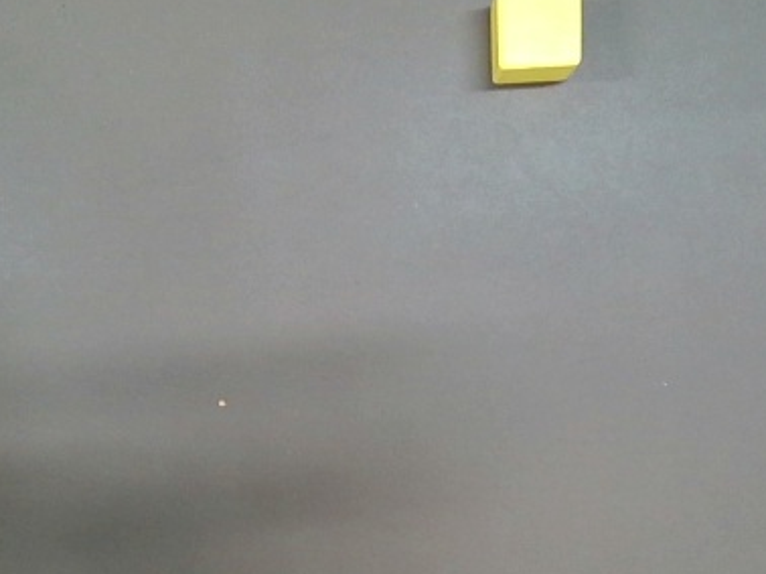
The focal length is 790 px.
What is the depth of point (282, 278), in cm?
53.8
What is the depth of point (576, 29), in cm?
46.4
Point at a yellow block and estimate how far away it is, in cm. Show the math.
Position in the image: (540, 31)
Edges: (489, 31), (582, 31)
Span in the image = 582 - 489 = 93 px
Real span ≈ 5.5 cm
Distance from the camera = focal length * real span / span in the image = 790 * 5.5 / 93 = 46.7 cm
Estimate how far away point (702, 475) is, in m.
0.56
